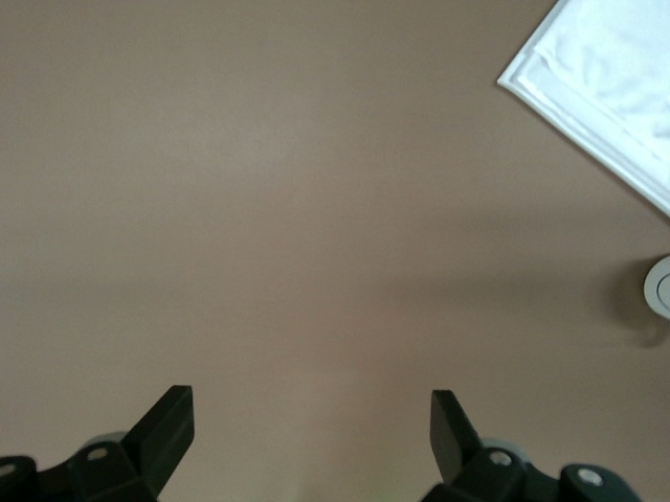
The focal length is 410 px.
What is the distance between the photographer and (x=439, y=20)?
53.0 centimetres

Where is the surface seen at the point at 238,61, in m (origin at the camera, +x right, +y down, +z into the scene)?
(-0.134, -0.260, 0.539)

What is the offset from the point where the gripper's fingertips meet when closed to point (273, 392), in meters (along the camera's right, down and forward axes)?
(-0.090, 0.151, 0.463)

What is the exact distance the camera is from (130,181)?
0.573m

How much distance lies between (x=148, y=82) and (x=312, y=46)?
0.229m

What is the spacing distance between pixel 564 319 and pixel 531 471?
0.568 m

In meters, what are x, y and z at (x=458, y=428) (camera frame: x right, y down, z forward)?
(0.036, 0.052, 0.122)

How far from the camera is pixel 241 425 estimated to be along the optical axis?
64.0cm

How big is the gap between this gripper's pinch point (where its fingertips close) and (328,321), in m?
0.442

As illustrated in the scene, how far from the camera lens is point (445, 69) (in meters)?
0.539

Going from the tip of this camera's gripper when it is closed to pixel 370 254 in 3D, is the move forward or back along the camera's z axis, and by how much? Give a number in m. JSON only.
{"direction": "forward", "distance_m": 0.421}

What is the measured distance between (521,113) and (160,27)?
49.9 centimetres

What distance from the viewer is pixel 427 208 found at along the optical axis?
57.3cm

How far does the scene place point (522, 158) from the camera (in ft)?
1.830

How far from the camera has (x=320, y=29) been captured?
0.531 metres

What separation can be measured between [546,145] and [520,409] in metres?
0.393

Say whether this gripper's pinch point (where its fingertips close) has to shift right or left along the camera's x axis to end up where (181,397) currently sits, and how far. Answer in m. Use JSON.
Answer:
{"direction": "left", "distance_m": 0.045}

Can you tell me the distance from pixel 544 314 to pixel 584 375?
116 mm

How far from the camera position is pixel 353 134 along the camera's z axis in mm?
556

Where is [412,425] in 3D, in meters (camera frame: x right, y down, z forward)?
(0.116, 0.264, 0.628)

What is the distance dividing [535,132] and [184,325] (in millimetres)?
576

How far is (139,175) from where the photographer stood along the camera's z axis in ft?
1.874
